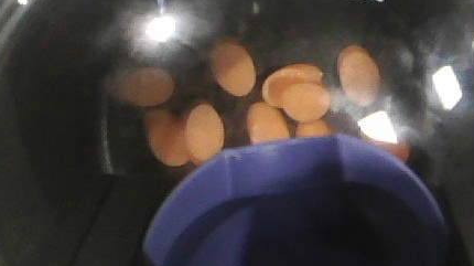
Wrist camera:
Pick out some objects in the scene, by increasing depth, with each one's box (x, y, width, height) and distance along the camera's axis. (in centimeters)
orange bean: [114, 67, 60, 40]; 22.0 cm
orange bean: [362, 135, 48, 27]; 22.1 cm
orange bean: [209, 41, 47, 55]; 22.1 cm
orange bean: [262, 63, 61, 45]; 22.4 cm
orange bean: [282, 83, 49, 40]; 22.5 cm
orange bean: [185, 104, 40, 59]; 22.6 cm
orange bean: [143, 109, 45, 58]; 22.6 cm
orange bean: [337, 45, 43, 61]; 22.7 cm
orange bean: [247, 102, 43, 41]; 22.7 cm
orange bean: [295, 119, 37, 18]; 22.9 cm

